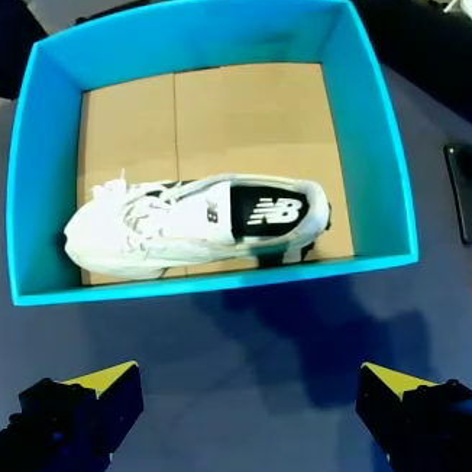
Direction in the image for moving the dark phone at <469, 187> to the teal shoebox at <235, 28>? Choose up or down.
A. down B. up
B. up
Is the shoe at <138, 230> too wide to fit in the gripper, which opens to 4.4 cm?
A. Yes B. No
A. Yes
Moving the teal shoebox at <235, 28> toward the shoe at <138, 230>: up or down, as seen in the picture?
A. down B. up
A. down
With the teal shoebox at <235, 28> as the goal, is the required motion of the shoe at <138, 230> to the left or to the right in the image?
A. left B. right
B. right
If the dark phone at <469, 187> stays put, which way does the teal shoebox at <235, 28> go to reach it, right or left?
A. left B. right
B. right
